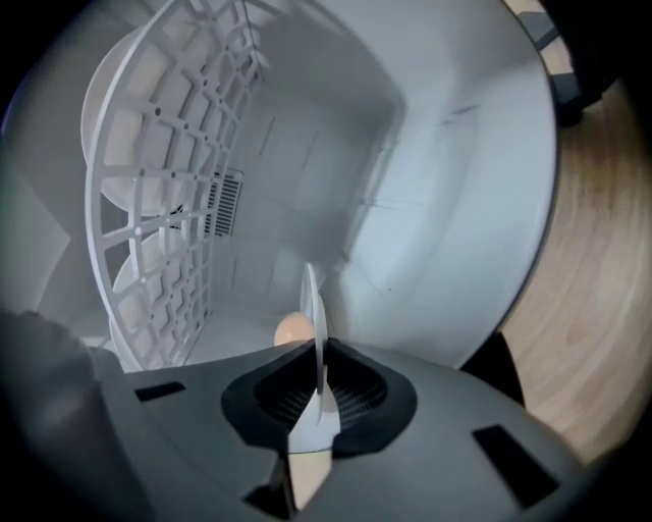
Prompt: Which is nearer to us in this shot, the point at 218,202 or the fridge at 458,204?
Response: the fridge at 458,204

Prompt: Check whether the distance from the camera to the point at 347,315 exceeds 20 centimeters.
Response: no

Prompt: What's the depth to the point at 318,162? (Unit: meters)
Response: 0.184 meters

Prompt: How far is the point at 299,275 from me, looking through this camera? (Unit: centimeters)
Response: 24.6 centimeters

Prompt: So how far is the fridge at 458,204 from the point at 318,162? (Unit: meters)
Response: 0.180 meters

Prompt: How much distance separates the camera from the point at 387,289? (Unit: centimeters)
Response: 9.5 centimeters

